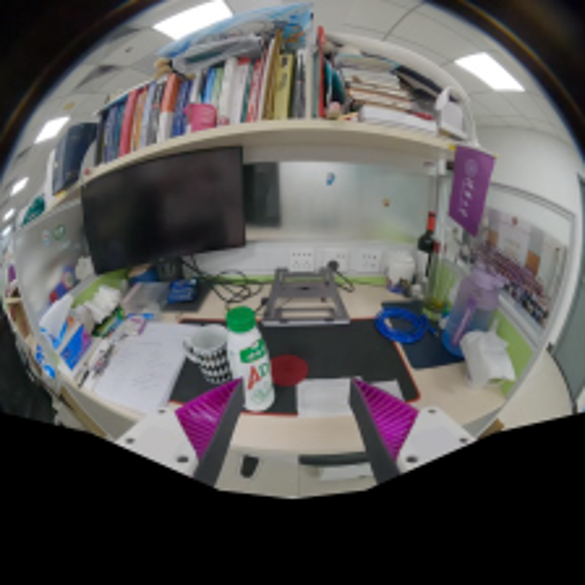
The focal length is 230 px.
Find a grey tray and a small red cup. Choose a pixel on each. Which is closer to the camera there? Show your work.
Grey tray: pixel (296, 296), depth: about 61.7 cm
Small red cup: pixel (288, 377), depth: about 38.3 cm
Compare the depths: 38.3 < 61.7
Closer: small red cup
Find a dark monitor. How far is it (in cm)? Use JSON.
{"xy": [178, 205], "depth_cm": 54.6}
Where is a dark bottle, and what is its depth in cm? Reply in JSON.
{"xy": [429, 249], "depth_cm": 59.2}
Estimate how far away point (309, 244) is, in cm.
72.9
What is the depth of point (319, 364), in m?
0.41
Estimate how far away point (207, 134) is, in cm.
38.0
